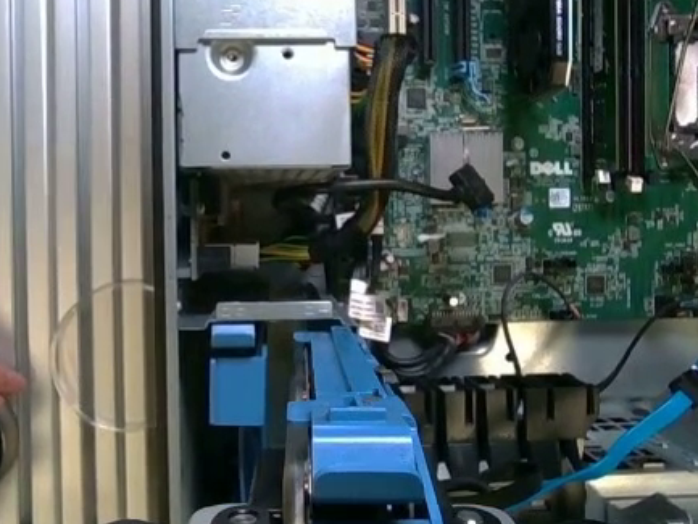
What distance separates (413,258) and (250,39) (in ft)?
0.650

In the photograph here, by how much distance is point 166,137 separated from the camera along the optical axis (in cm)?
22.0

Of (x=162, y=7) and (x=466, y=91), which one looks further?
(x=466, y=91)

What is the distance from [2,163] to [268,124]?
23.8cm

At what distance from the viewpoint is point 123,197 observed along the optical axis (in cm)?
38.6

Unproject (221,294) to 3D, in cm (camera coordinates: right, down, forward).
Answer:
(-5.6, 1.4, 27.5)

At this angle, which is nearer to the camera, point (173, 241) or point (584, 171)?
point (173, 241)

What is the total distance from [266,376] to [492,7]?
0.886ft

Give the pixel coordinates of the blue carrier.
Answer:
(368,469)

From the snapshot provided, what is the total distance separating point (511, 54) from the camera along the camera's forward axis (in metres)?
0.381

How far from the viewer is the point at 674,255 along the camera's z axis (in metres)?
0.412

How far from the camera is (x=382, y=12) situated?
371 millimetres

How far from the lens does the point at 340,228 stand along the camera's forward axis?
12.48 inches

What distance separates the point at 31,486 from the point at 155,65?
30.2cm

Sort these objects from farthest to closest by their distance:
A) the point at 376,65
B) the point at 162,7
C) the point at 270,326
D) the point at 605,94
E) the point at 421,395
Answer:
the point at 605,94
the point at 421,395
the point at 376,65
the point at 270,326
the point at 162,7

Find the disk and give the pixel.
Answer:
(299, 479)

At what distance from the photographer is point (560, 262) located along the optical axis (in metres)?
0.401

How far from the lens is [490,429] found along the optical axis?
12.75 inches

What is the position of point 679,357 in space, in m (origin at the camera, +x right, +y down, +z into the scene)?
(0.213, 0.061, 0.432)
